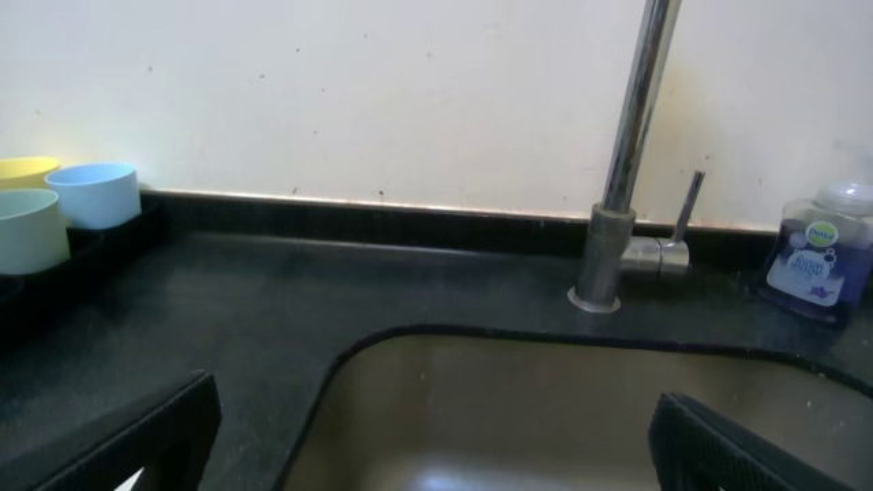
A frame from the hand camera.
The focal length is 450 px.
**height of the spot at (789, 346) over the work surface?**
approximately 0 mm

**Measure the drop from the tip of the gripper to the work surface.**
approximately 167 mm

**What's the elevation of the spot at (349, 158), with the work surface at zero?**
approximately 97 mm

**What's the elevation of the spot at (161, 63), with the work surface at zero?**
approximately 187 mm

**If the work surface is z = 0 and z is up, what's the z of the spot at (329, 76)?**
approximately 180 mm

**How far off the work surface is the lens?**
approximately 241 mm

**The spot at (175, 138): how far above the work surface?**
approximately 109 mm

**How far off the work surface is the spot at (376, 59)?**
approximately 198 mm

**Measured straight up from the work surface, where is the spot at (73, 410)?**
approximately 0 mm

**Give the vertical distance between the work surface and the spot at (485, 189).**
approximately 71 mm

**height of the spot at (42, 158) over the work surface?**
approximately 78 mm

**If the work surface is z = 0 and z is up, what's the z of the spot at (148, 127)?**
approximately 119 mm

